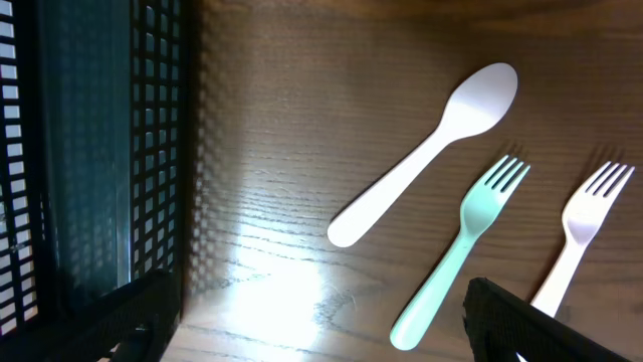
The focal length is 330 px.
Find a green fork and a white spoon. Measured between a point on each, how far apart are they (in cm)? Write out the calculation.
Green fork: at (492, 190), depth ≈ 21.6 cm
White spoon: at (480, 100), depth ≈ 20.4 cm
Gap across the image ≈ 5.9 cm
Depth gap = 21.6 − 20.4 = 1.2 cm
Distance = √(gap across the image² + depth gap²) = √(5.9² + 1.2²) = 6.0 cm
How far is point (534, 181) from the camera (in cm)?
21.6
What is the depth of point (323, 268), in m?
0.241
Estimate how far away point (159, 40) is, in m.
0.171
